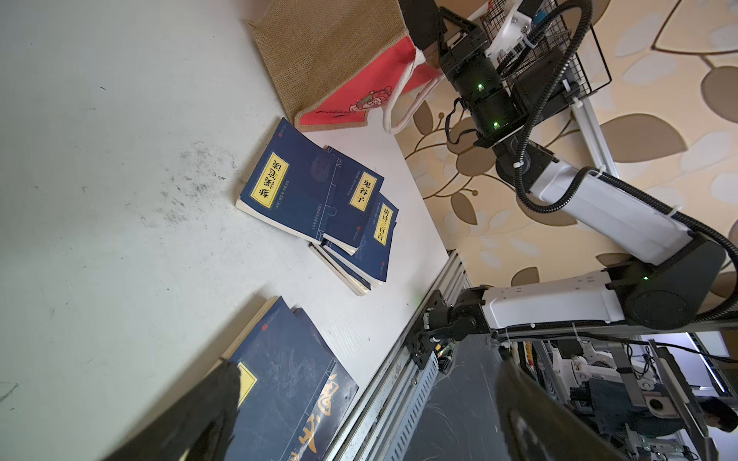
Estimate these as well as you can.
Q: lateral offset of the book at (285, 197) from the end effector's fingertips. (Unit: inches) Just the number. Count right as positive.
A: -4.9
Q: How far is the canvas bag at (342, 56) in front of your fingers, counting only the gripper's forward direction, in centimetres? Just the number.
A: 39.2
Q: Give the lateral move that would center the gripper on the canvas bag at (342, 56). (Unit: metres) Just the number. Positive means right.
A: -0.038
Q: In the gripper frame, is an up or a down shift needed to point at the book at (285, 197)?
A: down
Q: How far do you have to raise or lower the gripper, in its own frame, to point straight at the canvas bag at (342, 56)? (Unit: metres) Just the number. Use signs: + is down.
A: -0.131
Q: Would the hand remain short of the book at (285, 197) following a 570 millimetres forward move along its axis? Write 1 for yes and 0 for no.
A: 0
